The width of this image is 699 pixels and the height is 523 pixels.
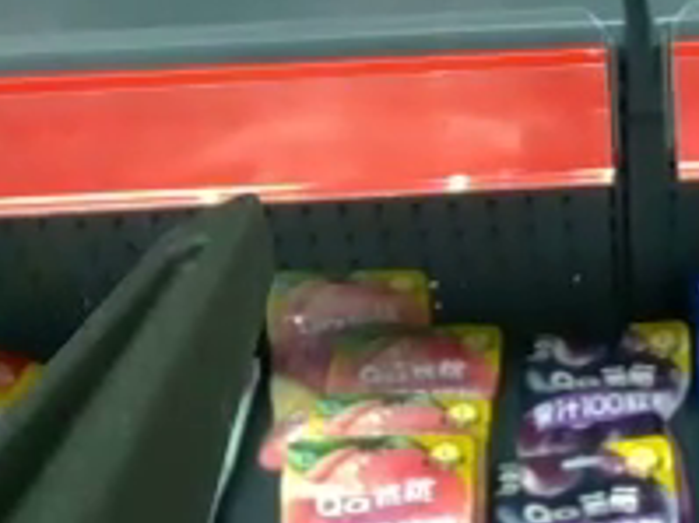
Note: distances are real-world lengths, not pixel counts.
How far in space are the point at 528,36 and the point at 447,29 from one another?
0.023m

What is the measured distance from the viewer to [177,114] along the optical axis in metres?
0.345

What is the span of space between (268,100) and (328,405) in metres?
0.429

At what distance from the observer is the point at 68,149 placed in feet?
1.166

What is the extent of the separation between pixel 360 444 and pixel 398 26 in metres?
0.410

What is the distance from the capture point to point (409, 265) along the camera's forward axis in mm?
786

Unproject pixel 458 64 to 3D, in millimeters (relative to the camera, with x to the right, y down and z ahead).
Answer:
(32, -55, 324)

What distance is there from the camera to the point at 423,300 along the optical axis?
0.794m

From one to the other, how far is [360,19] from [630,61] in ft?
0.255

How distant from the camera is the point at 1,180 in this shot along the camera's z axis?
1.195 ft

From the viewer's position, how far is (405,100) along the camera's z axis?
32.8 centimetres

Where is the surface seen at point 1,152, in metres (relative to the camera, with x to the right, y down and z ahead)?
(-0.094, -0.030, 0.361)

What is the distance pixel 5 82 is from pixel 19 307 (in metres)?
0.522

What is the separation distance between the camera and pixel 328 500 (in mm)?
677

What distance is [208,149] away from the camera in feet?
1.134

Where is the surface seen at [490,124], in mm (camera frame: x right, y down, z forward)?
(41, -39, 326)

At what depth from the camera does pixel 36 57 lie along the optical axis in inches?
13.87
